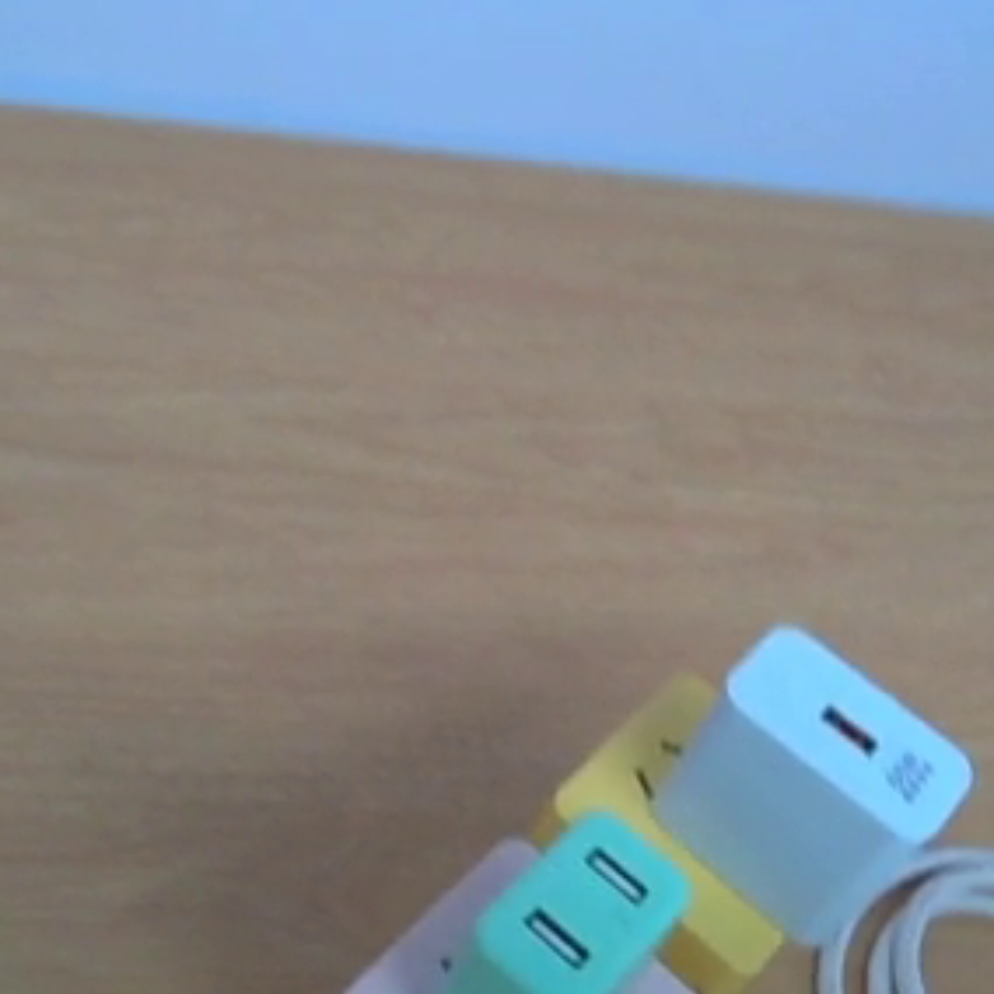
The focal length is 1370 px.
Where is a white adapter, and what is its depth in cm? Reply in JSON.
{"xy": [810, 785], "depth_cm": 27.2}
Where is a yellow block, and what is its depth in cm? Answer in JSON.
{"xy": [722, 943], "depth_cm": 29.8}
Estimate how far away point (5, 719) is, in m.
0.389
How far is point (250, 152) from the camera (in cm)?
57.7
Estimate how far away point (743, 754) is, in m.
0.280
